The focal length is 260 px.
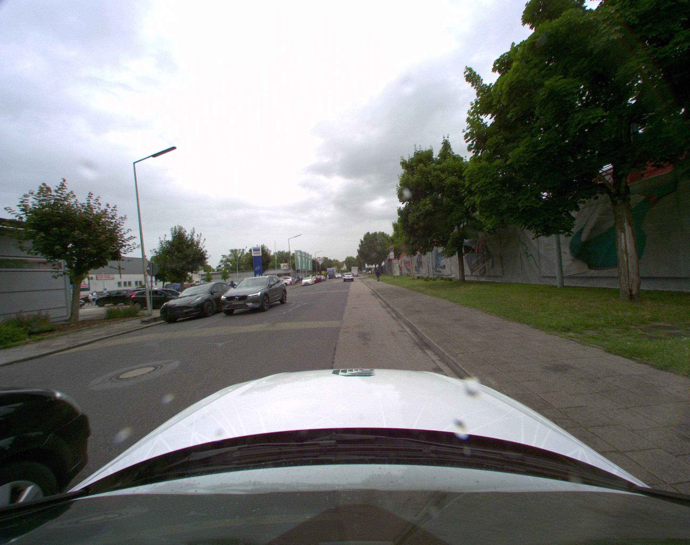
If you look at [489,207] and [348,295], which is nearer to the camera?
[489,207]

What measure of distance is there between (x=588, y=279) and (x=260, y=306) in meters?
13.2

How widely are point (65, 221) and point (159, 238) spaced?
1029cm

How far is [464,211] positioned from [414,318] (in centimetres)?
814

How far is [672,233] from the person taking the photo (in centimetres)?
713

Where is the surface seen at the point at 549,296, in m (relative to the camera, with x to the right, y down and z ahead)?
(6.32, 0.78, 8.17)

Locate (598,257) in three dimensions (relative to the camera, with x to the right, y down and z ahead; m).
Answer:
(9.03, -0.49, 9.36)

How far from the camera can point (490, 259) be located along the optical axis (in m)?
16.6

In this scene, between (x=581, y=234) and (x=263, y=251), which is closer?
(x=581, y=234)

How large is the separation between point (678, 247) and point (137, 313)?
21951mm

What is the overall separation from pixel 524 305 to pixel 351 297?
975 cm

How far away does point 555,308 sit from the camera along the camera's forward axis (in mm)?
6358

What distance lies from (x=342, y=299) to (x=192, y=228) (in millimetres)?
16605

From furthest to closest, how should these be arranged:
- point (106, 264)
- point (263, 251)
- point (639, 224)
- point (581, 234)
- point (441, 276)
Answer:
point (263, 251) > point (441, 276) > point (106, 264) > point (581, 234) > point (639, 224)

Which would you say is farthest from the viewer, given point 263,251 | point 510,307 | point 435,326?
point 263,251

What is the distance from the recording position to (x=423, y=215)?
14.8 m

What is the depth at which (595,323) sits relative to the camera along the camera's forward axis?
499 centimetres

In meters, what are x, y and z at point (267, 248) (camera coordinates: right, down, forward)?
(-13.04, -3.56, 40.93)

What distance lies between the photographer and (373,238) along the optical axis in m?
59.1

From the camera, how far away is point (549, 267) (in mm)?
11828

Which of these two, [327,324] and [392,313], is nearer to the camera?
[327,324]

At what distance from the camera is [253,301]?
1119cm

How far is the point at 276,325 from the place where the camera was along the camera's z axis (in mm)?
7686
